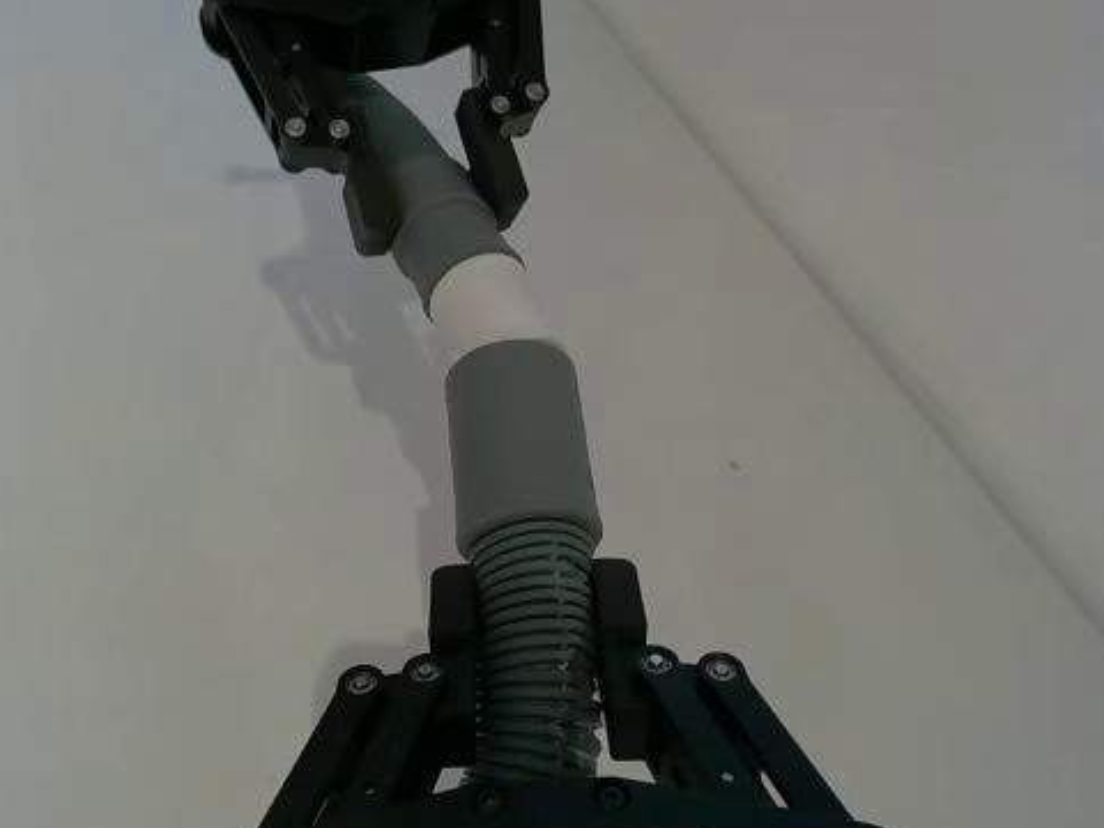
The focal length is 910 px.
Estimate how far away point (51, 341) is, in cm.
36.6
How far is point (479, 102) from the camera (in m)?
0.230
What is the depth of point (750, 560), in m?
0.398
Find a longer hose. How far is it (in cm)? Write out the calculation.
Position in the image: (532, 564)
Edges: (485, 651), (595, 650)
Apparent size = √((595 − 485)² + (651 − 650)²) = 110 px
Physical size ≈ 1.9 cm
Depth = focal length × physical size / apparent size = 910 × 1.9 / 110 = 15.7 cm
